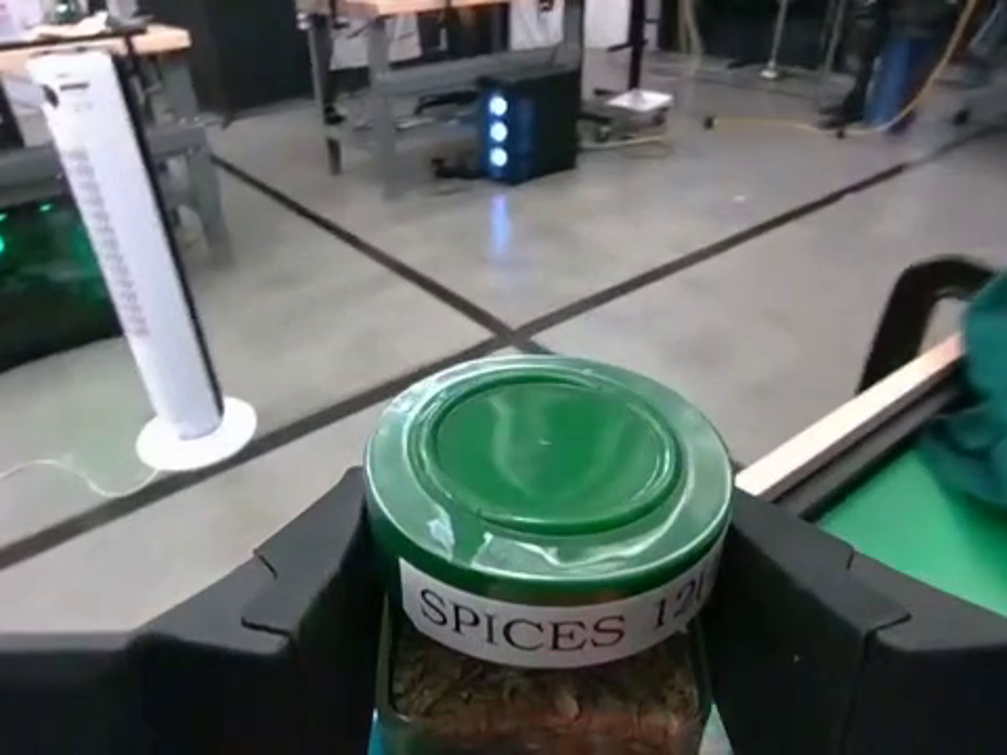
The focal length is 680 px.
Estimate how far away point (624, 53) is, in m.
5.001
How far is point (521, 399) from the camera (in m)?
0.091
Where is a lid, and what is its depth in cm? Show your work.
Pixel: (550, 464)
Edges: (368, 480), (731, 480)
Apparent size = 731 - 368 = 363 px
Physical size ≈ 4.3 cm
Distance from the camera = focal length * physical size / apparent size = 680 * 4.3 / 363 = 8.1 cm
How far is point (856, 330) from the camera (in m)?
2.201
